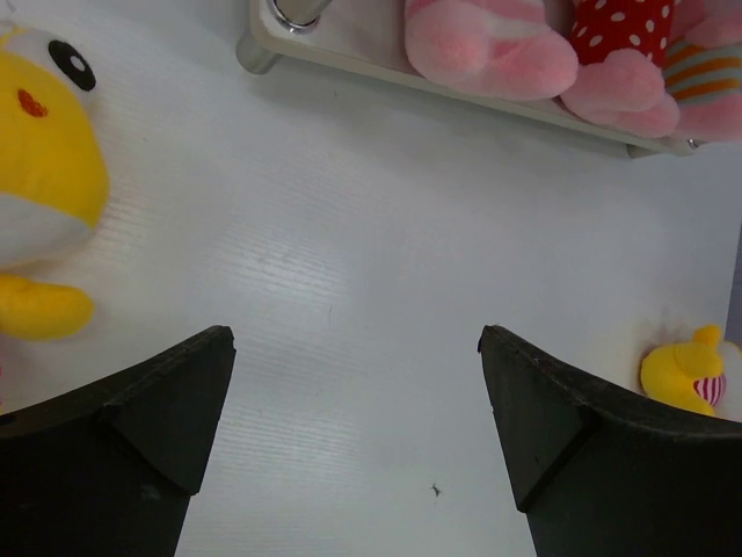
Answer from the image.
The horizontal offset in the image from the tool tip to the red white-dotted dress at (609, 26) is sixteen centimetres right.
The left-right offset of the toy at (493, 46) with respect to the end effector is seven centimetres right.
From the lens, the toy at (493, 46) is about twenty-four centimetres away.
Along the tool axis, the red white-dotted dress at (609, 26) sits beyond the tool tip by twenty-four centimetres.
